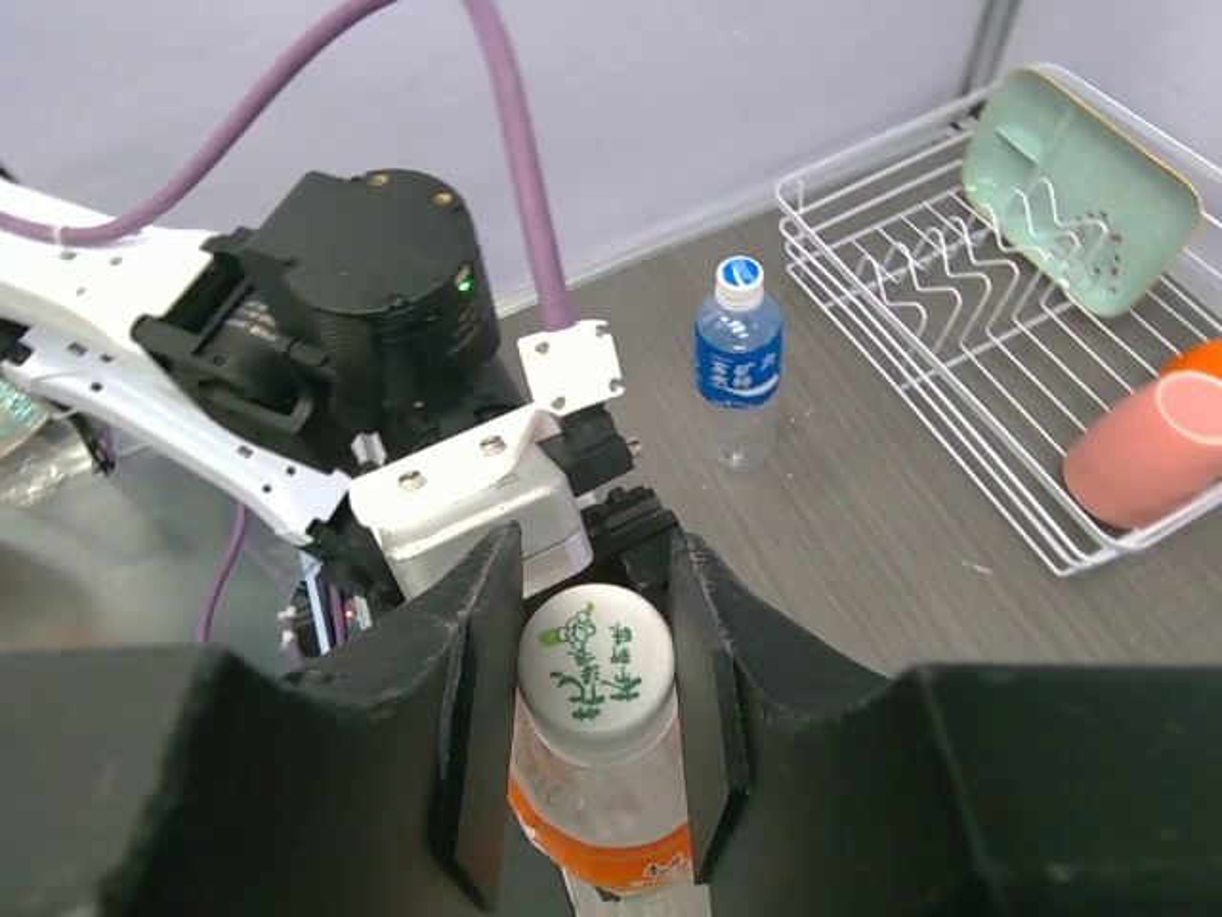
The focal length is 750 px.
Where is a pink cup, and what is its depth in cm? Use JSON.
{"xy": [1148, 457], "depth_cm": 49.2}
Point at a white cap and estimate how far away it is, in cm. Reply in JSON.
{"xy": [596, 654], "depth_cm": 13.1}
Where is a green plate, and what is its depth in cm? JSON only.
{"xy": [1072, 191], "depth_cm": 64.1}
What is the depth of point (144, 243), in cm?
30.3
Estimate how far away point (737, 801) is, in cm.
7.7
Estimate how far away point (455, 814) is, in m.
0.08
